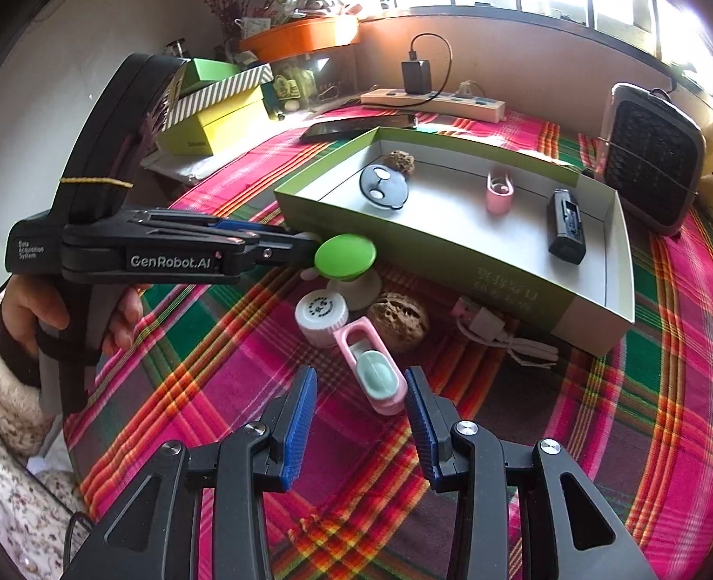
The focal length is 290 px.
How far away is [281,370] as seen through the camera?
14.6cm

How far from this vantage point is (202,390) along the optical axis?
14.4 cm

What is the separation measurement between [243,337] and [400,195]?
0.501 ft

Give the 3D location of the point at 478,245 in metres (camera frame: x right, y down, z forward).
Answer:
(0.082, -0.030, 0.179)

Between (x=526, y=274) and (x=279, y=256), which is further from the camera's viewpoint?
(x=279, y=256)

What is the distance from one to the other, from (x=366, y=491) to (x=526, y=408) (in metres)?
0.08

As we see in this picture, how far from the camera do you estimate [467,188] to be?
0.23 meters

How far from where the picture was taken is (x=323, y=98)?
1.780ft

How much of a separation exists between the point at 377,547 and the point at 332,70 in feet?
2.44

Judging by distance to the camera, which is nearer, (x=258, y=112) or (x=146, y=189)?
(x=258, y=112)

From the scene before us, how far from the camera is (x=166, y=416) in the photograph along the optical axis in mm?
134

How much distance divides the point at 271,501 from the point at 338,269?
0.12 metres

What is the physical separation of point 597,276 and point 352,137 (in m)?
0.32

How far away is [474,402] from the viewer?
118 mm

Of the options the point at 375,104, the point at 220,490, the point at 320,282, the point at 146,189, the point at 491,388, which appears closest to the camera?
the point at 220,490

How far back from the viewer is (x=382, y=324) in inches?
5.24

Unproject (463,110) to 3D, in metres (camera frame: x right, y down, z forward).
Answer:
(0.166, -0.283, 0.364)

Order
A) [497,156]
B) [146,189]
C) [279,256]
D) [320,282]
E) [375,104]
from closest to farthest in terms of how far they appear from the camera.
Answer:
[279,256], [320,282], [497,156], [375,104], [146,189]

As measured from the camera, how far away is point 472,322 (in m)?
0.13

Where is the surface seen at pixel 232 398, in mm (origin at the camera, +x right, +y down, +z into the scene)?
(-68, 59, 139)

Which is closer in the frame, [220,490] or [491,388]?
[220,490]

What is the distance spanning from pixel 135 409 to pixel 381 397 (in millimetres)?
168

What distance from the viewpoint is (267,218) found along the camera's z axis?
24.6cm
